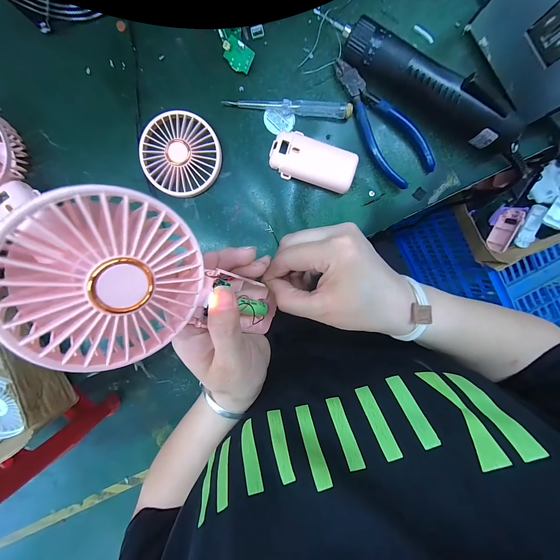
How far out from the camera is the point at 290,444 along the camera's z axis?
0.19m

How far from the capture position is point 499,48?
0.25 metres

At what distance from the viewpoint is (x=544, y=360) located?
0.730 feet

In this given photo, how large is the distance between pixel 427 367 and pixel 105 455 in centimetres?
145.6

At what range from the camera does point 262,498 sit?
0.17m

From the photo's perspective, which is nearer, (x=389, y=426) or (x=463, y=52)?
(x=389, y=426)

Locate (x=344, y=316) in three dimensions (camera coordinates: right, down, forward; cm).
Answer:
(4.9, 2.7, 18.7)

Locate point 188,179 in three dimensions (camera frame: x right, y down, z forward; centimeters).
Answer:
(-10.2, -11.2, 27.8)

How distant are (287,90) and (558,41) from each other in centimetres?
23.6

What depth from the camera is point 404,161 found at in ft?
0.94

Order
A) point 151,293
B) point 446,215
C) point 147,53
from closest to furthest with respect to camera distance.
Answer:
1. point 151,293
2. point 147,53
3. point 446,215

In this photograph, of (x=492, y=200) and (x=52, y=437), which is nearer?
(x=492, y=200)

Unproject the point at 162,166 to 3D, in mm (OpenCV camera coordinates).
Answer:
(-132, -126, 278)

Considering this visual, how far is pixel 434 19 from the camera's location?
26.6 cm

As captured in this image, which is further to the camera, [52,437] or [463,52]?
[52,437]

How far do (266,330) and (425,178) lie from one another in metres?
0.25

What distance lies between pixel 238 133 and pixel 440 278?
0.86 m

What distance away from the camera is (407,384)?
0.628 feet

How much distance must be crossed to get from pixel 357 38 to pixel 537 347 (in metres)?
0.34

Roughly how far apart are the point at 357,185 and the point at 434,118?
0.338ft

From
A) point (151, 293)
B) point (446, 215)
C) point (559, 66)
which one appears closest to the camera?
point (151, 293)

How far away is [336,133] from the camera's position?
28.2cm

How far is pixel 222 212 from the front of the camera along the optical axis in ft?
0.96
